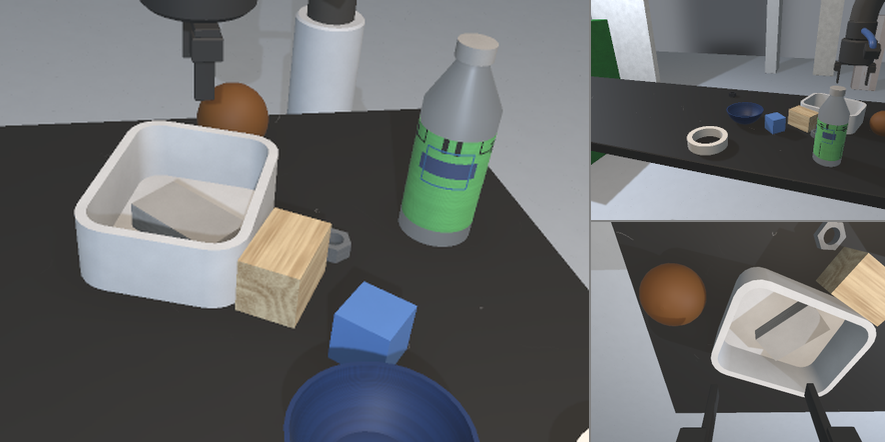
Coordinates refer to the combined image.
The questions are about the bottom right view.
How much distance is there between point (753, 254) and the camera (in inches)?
7.86

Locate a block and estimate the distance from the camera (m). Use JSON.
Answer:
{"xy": [791, 329], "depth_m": 0.221}

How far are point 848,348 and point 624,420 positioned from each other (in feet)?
6.395

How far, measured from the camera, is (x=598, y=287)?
0.995m

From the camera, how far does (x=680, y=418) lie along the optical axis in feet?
5.257

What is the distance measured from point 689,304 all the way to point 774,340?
0.116m

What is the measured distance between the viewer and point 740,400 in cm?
33.6

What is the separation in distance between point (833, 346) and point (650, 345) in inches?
46.26

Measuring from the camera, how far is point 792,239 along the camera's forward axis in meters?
0.189

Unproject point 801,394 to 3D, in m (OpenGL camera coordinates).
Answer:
(0.086, -0.083, -0.242)

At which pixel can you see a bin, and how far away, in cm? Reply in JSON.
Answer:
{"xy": [803, 362], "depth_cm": 27.8}

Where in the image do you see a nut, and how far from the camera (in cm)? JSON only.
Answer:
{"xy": [836, 237], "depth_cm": 17.9}

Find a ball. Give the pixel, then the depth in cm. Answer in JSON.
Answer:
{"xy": [672, 294], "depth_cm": 16.4}

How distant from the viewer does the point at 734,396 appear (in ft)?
1.085

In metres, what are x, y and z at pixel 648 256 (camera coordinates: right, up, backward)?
(-0.102, 0.087, -0.207)

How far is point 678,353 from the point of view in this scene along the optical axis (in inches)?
11.13

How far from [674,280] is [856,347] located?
0.211 m

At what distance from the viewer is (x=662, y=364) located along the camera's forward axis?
0.971 feet
